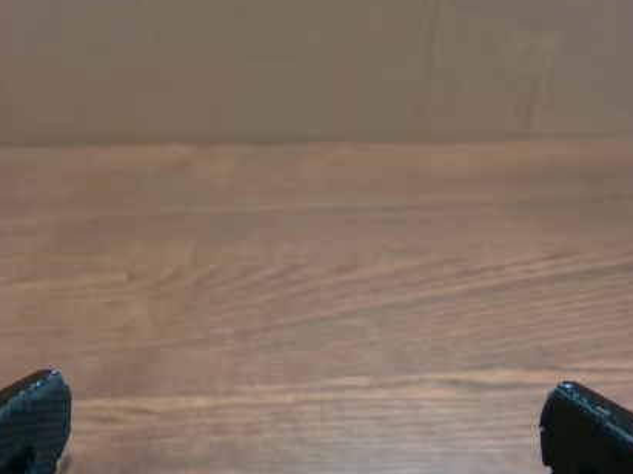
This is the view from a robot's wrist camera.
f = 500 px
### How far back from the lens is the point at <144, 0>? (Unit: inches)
20.1 in from the camera.

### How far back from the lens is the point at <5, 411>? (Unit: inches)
3.0 in from the camera.

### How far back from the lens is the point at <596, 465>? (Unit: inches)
3.2 in from the camera.

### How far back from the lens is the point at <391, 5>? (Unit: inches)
21.4 in from the camera.

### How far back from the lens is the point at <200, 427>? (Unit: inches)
11.0 in from the camera.

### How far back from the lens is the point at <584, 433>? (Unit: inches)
3.3 in from the camera.

